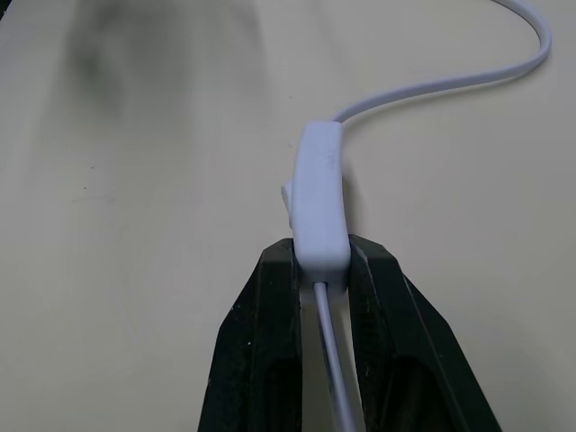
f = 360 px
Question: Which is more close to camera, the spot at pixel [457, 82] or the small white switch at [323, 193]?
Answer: Depth-wise, of the spot at pixel [457, 82] and the small white switch at [323, 193], the nearer is the small white switch at [323, 193].

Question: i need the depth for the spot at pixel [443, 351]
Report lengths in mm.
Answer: From where the picture was taken, the spot at pixel [443, 351] is about 61 mm away.

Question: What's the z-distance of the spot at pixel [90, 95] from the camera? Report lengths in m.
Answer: The spot at pixel [90, 95] sits 0.181 m from the camera.

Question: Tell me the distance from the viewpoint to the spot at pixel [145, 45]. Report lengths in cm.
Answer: In camera coordinates, the spot at pixel [145, 45] has a depth of 20.1 cm.

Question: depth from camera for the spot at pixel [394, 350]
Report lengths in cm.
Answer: Relative to the camera, the spot at pixel [394, 350] sits at a depth of 6.0 cm.

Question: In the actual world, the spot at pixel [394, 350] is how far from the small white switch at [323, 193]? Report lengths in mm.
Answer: Straight-line distance, the spot at pixel [394, 350] to the small white switch at [323, 193]: 48 mm.

